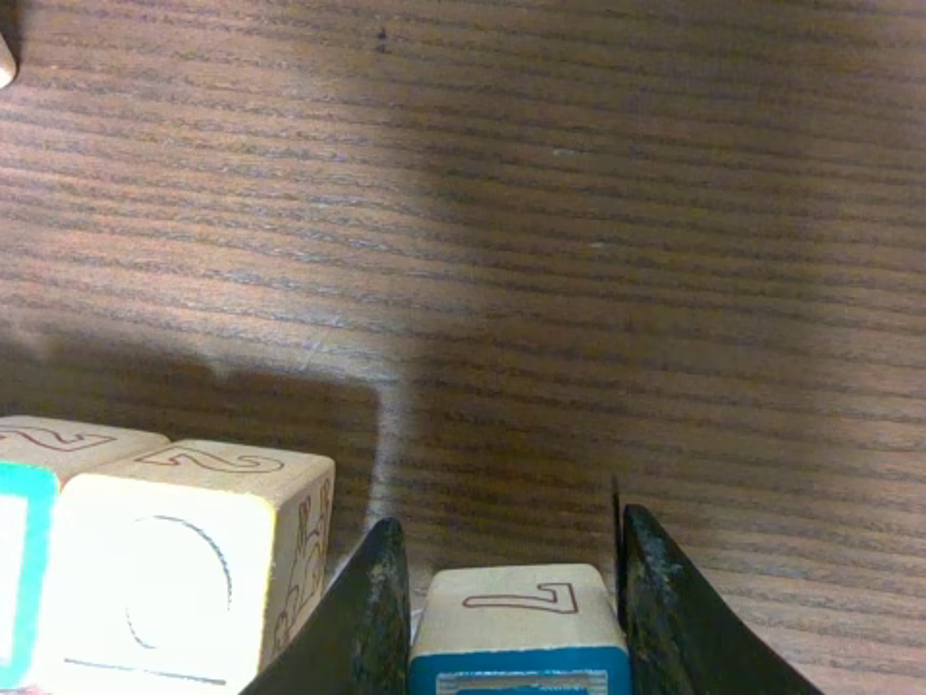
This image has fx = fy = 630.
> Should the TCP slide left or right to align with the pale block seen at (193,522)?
Left.
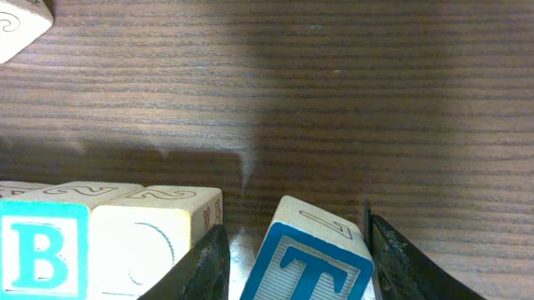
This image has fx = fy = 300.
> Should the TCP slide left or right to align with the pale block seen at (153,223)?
Left.
